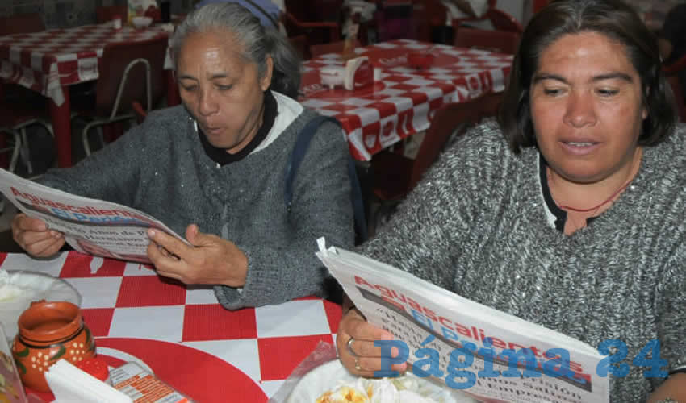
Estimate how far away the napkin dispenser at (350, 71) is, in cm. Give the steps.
Opposite edges: (320, 82), (373, 67)
Real size ≈ 30.6 cm
Size in pixels = √((373 − 320)² + (82 − 67)²) = 55 px
Focal length ≈ 630 px
Distance = focal length × real size ÷ size in pixels = 630 × 30.6 ÷ 55 = 350.5 cm
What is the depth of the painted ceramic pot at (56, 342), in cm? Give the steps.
Opposite edges: (47, 300), (47, 392)
Real size ≈ 15.3 cm
Size in pixels = 392 − 300 = 92 px
Distance = focal length × real size ÷ size in pixels = 630 × 15.3 ÷ 92 = 104.8 cm
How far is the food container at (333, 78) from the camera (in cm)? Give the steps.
Opposite edges: (319, 76), (344, 76)
Real size ≈ 13.6 cm
Size in pixels = 344 − 319 = 25 px
Distance = focal length × real size ÷ size in pixels = 630 × 13.6 ÷ 25 = 342.7 cm
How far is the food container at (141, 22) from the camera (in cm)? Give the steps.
Opposite edges: (130, 22), (152, 22)
Real size ≈ 17.7 cm
Size in pixels = 152 − 130 = 22 px
Distance = focal length × real size ÷ size in pixels = 630 × 17.7 ÷ 22 = 506.9 cm
